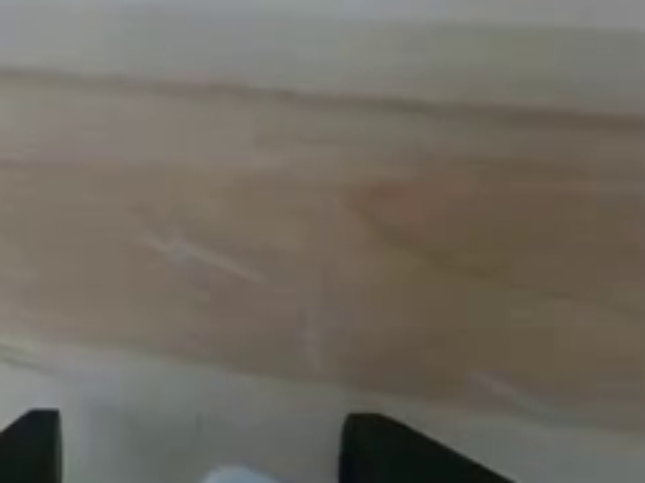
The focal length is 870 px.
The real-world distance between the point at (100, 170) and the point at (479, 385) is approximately 5.1 cm.
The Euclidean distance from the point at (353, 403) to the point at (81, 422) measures 3.6 cm.
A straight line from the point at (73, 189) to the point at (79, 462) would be 3.8 cm long.
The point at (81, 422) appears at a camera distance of 11.2 cm.
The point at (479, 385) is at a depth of 10.6 cm.
